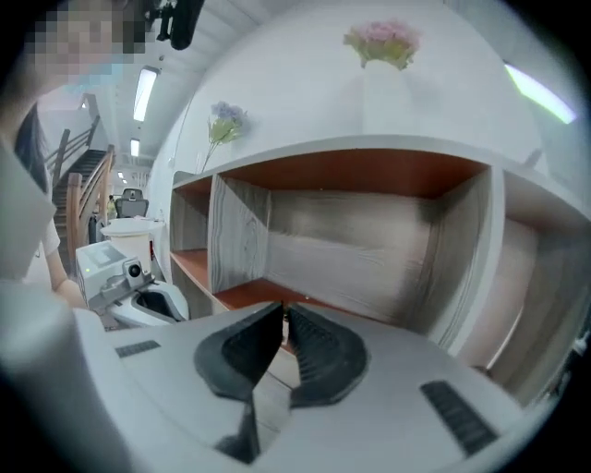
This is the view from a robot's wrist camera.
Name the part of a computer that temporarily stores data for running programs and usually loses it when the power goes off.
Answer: RAM (random-access memory)
Next: depth of pixel (x=316, y=234) minus depth of the shelf openings at (x=350, y=230). Use cm. Tell me briefly.
Answer: 4cm farther.
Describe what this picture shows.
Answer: A wide-angle view from a gripper with dark jaws shows a wood-grain shelf unit with flowers above it, a partly visible person and a white device on the left, and a staircase in the background.
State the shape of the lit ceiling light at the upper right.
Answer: It is a long, narrow rectangle.
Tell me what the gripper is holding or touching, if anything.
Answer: The gripper doesn't appear to be holding anything.
